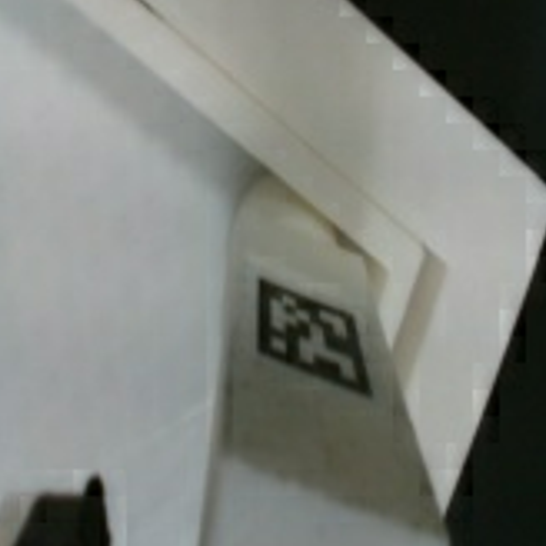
As seen in the photo, which lies farther from the camera: the surface at (384, 437) or the surface at (334, 241)? surface at (334, 241)
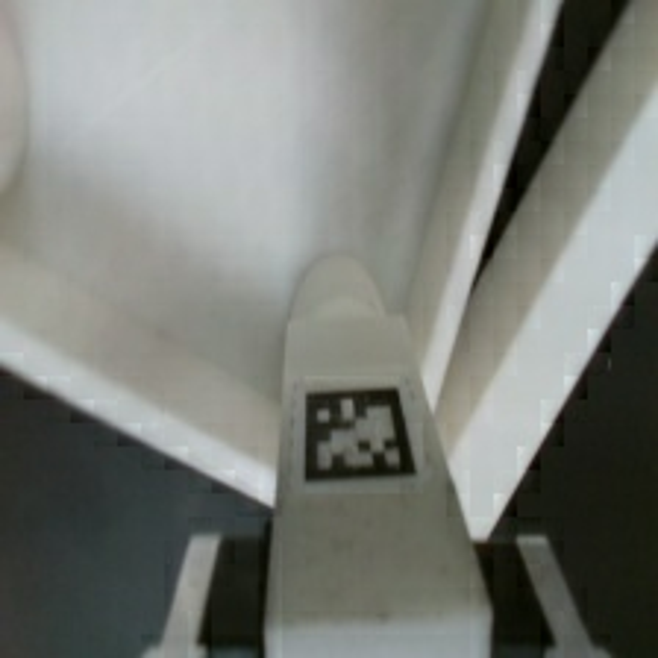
As seen in the photo, which lies farther from the camera: the surface at (224, 577) or the surface at (24, 80)? surface at (24, 80)
